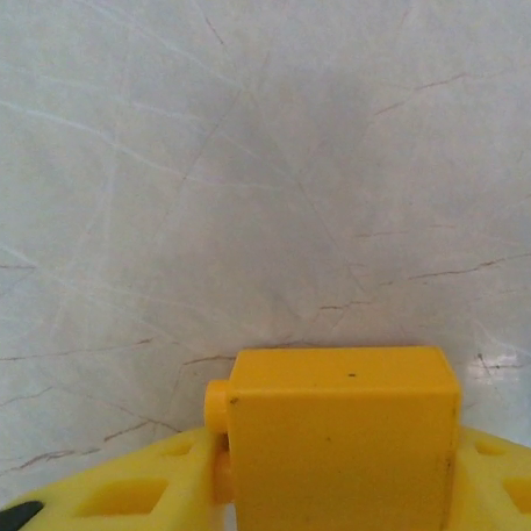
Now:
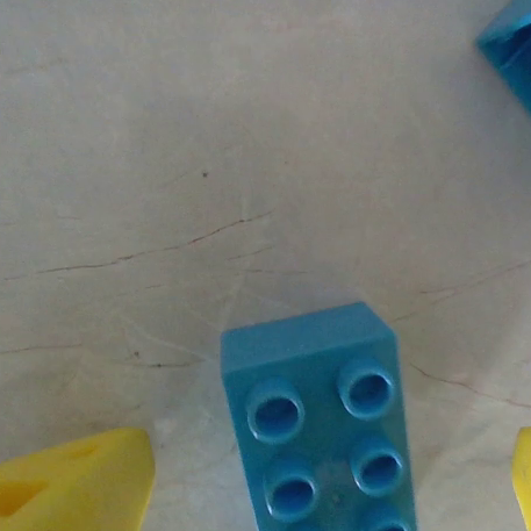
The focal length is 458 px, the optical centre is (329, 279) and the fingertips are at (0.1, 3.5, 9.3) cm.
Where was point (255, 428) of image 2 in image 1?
out of view
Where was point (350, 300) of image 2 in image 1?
out of view
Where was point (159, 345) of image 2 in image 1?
[501, 348]
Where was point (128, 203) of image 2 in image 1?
[498, 212]
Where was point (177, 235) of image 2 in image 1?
out of view
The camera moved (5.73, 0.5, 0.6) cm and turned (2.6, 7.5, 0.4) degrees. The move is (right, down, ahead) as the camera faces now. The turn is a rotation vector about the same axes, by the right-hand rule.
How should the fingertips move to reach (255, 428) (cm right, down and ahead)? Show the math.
Same point in image 1: out of view, so can't triangulate
Depth ≈ 7.4 cm
Right of the camera = (x - centre x) * depth / focal length = (255 - 329) * 7.4 / 458 = -1.2 cm
Down from the camera = (y - centre y) * depth / focal length = (428 - 279) * 7.4 / 458 = 2.4 cm
From the fingertips = (right, down, depth) - fingertips = (-1.2, 2.4, 7.4) - (0.1, 3.5, 9.3) = (-1.3, -1.1, -1.9) cm
Between the fingers? maybe
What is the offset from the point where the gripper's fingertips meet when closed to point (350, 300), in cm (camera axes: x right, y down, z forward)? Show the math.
Same point in image 1: out of view, so can't triangulate
Depth ≈ 9.8 cm
Right of the camera = (x - centre x) * depth / focal length = (350 - 329) * 9.8 / 458 = 0.4 cm
Down from the camera = (y - centre y) * depth / focal length = (300 - 279) * 9.8 / 458 = 0.4 cm
From the fingertips = (right, down, depth) - fingertips = (0.4, 0.4, 9.8) - (0.1, 3.5, 9.3) = (0.3, -3.1, 0.5) cm
Between the fingers? no
